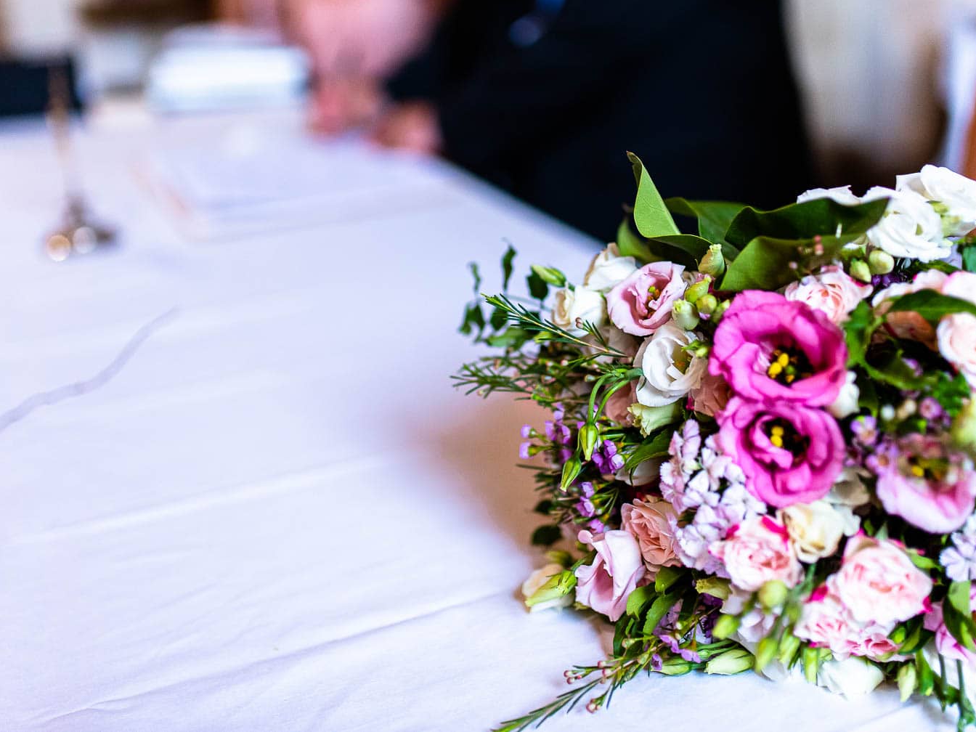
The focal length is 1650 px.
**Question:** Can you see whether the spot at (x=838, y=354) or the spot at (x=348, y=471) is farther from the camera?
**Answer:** The spot at (x=348, y=471).

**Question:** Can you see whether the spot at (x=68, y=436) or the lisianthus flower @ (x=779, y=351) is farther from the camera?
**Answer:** The spot at (x=68, y=436).

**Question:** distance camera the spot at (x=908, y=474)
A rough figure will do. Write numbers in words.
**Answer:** Seventy centimetres.

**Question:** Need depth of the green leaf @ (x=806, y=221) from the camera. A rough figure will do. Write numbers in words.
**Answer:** Seventy-six centimetres.

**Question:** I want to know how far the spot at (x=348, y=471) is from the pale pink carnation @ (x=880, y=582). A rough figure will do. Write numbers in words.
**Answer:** Forty centimetres.

